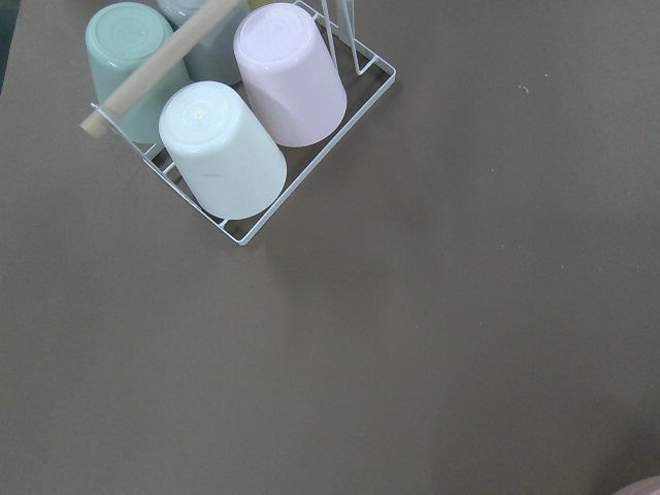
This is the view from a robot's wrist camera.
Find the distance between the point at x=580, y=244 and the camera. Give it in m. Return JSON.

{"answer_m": 0.435}

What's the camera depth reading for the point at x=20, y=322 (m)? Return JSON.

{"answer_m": 0.444}

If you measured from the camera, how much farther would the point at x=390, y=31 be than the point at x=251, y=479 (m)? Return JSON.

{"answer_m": 0.085}

